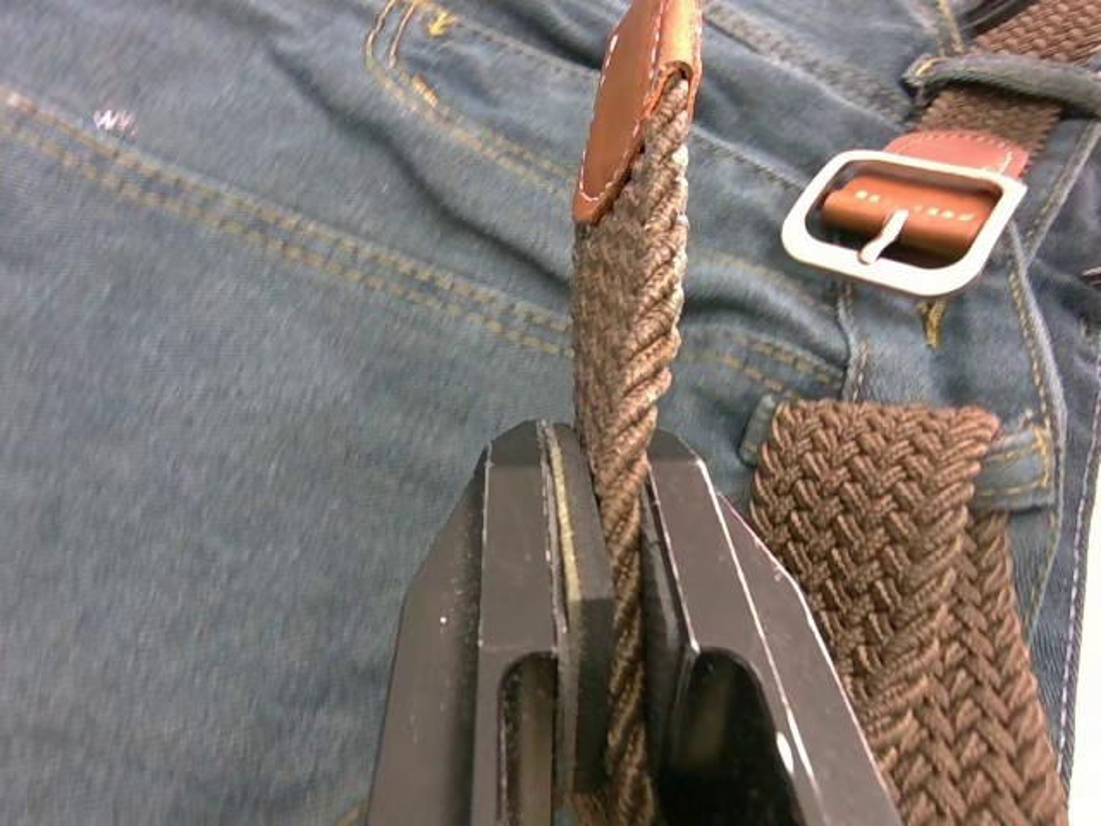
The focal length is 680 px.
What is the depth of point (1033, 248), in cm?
16.4
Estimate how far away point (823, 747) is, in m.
0.052
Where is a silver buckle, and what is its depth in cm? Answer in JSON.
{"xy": [926, 283], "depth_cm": 12.6}
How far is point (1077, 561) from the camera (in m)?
0.129
